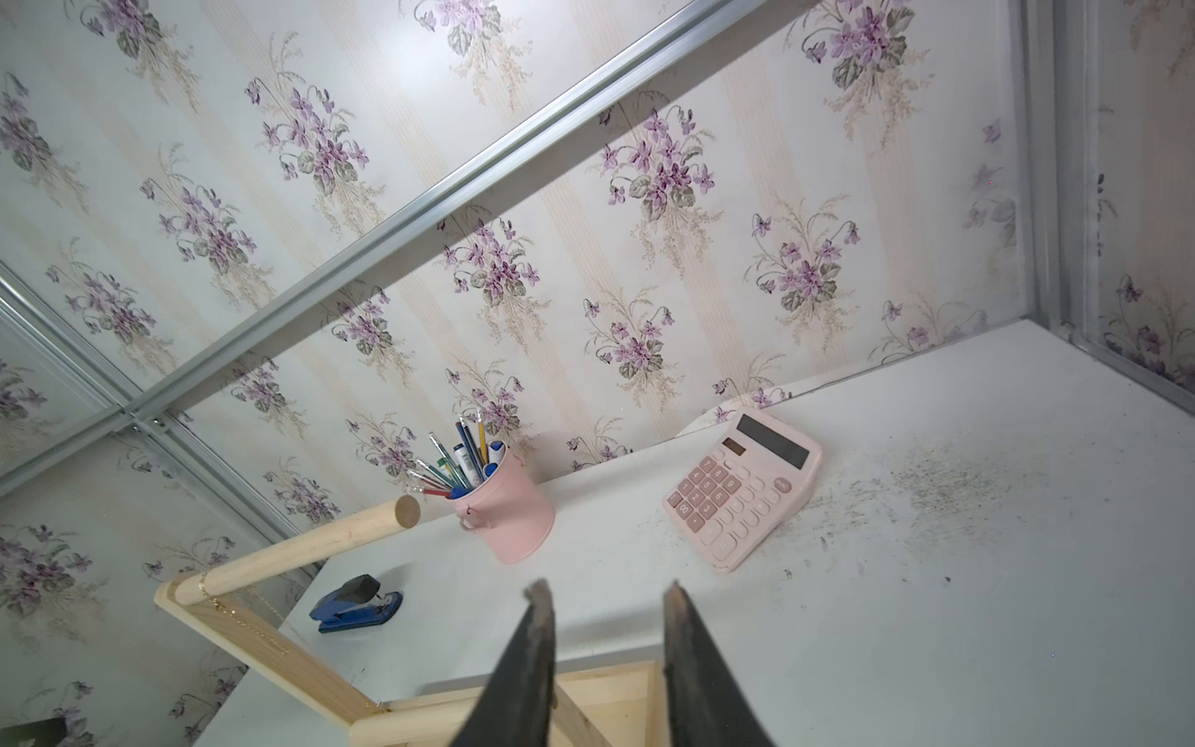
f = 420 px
1. To pick up the pale pink calculator, how wide is it across? Tell me briefly.
14.6 cm, roughly.
2. How far apart are the blue stapler at 350,608 and the pink pen cup at 504,512 in real space, point to point? Tell me briefly.
About 28.0 cm apart.
